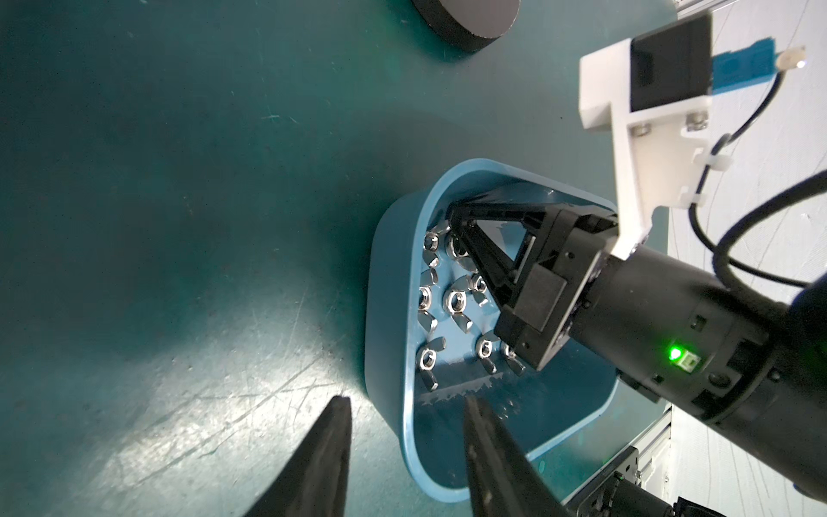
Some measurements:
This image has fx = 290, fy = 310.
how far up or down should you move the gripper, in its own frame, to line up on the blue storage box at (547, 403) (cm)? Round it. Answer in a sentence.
It's 12 cm down.
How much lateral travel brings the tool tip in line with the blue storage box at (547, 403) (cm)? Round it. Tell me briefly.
Probably 11 cm to the right.
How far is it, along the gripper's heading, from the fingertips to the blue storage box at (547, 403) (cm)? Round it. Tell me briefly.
Close to 9 cm.
